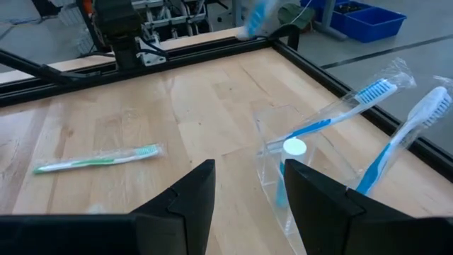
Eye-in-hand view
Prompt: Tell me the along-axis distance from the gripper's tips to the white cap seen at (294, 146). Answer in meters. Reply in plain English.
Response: I'd say 0.106 m.

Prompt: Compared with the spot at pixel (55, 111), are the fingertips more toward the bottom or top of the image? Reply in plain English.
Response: The fingertips are nearer the bottom of the image than the spot at pixel (55, 111).

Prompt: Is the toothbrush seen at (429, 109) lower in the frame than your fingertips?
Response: No.

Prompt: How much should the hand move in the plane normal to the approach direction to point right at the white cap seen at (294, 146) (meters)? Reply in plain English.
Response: It's 0.055 m right and 0.039 m down.

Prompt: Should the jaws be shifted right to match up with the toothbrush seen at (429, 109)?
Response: yes

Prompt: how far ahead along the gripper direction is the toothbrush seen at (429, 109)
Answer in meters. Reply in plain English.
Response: Still 0.066 m.

